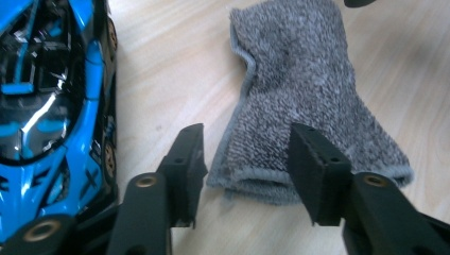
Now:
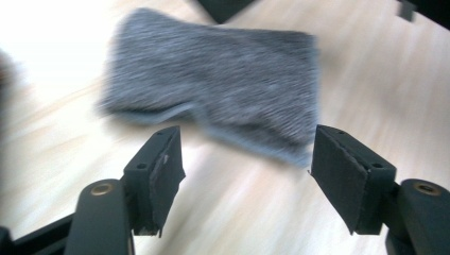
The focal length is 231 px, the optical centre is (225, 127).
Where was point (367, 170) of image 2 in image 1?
on the gripper
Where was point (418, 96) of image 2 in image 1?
out of view
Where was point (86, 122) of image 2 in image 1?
[184, 85]
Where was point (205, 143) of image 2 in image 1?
hidden
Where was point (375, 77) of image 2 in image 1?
out of view
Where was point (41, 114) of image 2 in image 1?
[147, 75]
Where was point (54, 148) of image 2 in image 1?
[160, 105]
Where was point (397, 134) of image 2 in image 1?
out of view
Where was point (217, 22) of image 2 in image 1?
moved
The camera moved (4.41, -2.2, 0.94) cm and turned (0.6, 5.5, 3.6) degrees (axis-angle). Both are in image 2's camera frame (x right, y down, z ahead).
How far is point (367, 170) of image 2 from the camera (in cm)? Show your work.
Match in image 1: it moves with the camera, so can't triangulate
Estimated depth ≈ 6.6 cm
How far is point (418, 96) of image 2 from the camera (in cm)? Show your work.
Match in image 1: out of view, so can't triangulate
Estimated depth ≈ 23.9 cm
